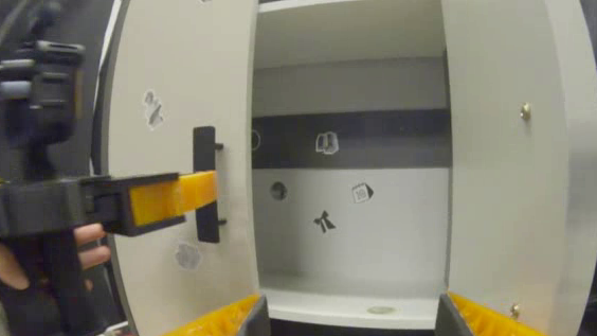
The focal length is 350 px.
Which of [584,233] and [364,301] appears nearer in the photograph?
[584,233]

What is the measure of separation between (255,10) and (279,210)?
40.1 centimetres

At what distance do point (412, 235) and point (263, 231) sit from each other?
28.2 cm

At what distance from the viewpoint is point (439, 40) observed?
0.45 metres

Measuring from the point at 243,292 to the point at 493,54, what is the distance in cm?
39.4

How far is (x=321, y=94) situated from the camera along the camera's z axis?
60.6 cm

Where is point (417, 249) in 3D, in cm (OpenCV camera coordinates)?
(20.3, 16.2, 54.8)

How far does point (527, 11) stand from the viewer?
10.3cm

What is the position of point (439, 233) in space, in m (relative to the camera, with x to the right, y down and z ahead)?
(0.237, 0.128, 0.533)

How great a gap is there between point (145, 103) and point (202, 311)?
33.9cm

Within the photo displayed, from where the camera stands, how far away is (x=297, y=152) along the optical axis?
2.047 ft

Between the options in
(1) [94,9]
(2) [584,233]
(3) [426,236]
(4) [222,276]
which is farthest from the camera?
(1) [94,9]

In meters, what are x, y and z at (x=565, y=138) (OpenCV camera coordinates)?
(0.085, -0.011, 0.085)

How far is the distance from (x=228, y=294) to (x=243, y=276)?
44 mm

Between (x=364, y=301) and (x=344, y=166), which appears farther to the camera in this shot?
(x=344, y=166)

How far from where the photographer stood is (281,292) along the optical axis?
1.740 ft

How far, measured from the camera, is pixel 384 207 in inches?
22.41

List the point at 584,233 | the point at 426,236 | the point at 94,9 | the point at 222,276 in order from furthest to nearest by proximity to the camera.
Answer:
the point at 94,9, the point at 426,236, the point at 222,276, the point at 584,233

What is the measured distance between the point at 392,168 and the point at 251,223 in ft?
0.92

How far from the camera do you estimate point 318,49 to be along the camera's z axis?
20.74 inches

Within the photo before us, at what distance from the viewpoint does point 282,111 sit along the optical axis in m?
0.63

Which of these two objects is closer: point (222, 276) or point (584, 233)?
point (584, 233)

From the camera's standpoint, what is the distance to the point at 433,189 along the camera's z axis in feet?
1.76
